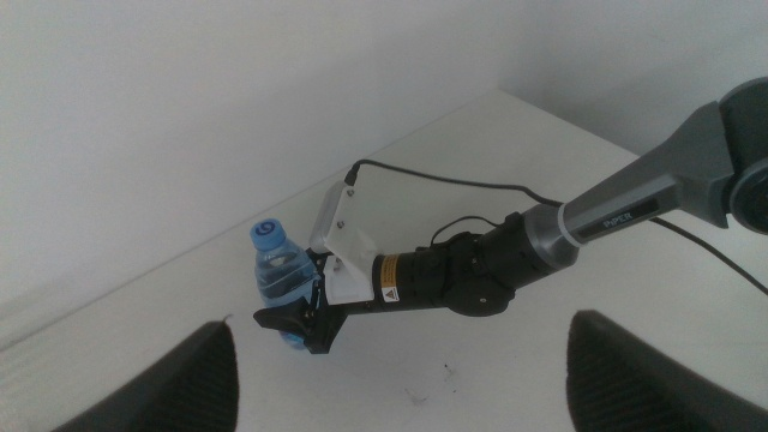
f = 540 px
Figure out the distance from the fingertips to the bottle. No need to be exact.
41 cm

